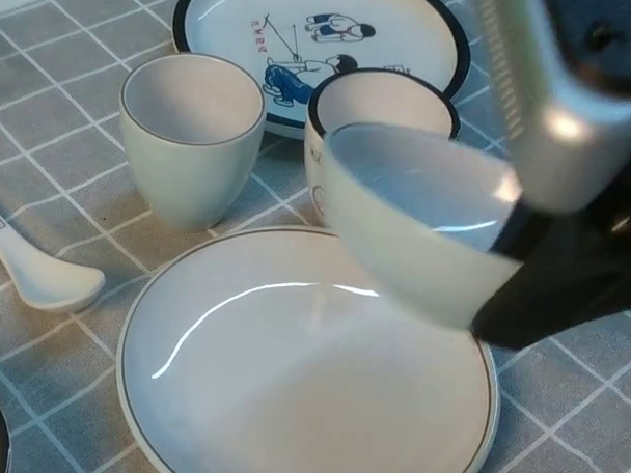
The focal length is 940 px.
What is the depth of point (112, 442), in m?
0.432
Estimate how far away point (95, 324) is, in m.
0.471
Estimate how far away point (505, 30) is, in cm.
21.4
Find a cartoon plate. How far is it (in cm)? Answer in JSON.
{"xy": [304, 22], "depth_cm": 63.2}
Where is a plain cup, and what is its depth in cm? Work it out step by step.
Pixel: (194, 100)
Endpoints: (193, 53), (193, 230)
Span in pixels = 230 - 53 = 177 px
Actual span: about 9.2 cm
Depth = focal length * actual span / span in pixels = 940 * 9.2 / 177 = 48.9 cm
